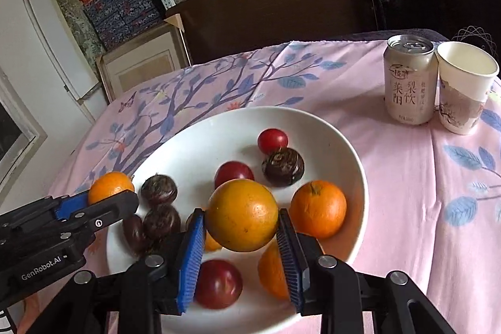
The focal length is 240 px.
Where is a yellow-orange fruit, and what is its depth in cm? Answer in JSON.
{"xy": [242, 215], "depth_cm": 10.4}
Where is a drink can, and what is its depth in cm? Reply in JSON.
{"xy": [410, 80], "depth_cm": 19.6}
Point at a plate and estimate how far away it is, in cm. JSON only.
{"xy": [324, 138], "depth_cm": 23.3}
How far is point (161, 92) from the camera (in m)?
0.515
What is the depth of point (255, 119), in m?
0.293
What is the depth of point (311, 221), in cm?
16.4
